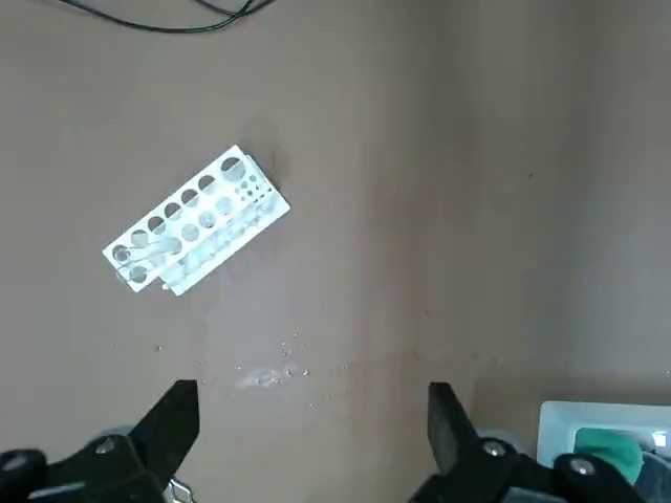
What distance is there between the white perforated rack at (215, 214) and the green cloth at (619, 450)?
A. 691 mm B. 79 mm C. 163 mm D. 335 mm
A
